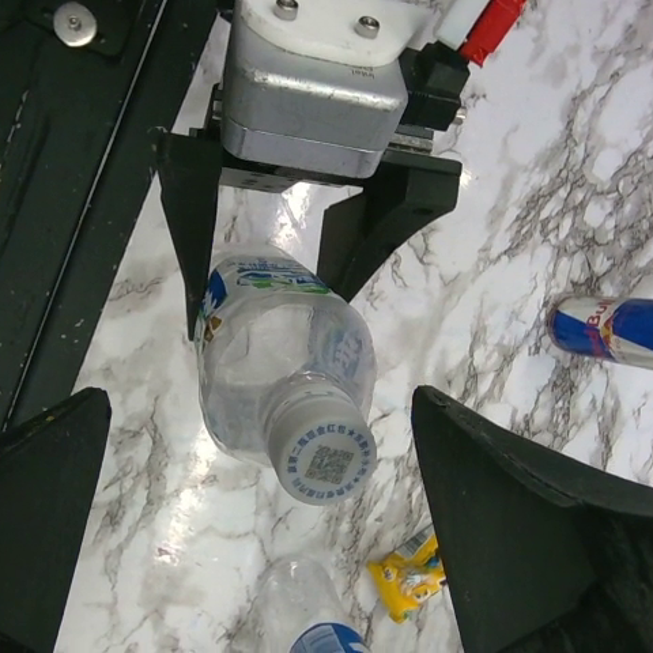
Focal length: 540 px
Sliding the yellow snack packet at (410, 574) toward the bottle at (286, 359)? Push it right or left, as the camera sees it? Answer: left
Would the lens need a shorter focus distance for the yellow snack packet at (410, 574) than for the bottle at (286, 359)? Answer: no
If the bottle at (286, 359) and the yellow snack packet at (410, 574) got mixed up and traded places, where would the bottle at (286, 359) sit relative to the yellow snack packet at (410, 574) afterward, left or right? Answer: right
